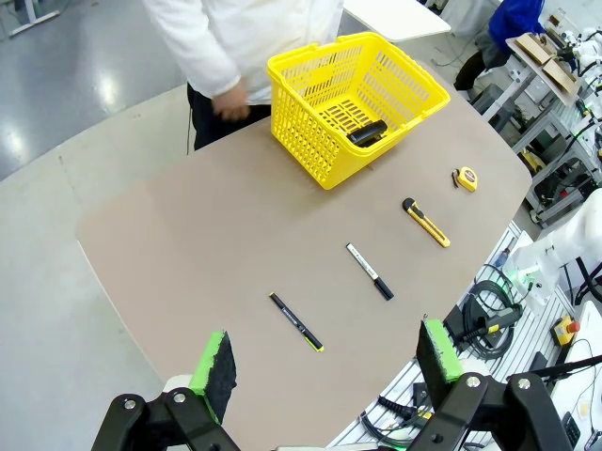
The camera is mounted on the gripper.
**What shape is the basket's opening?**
Roughly rectangular

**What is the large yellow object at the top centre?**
It is a plastic basket with perforated sides.

**camera to the pen near [296, 320] distance pls
Measure in inches. Leave out the unit.**
22.9

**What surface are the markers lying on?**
A tan-brown tabletop

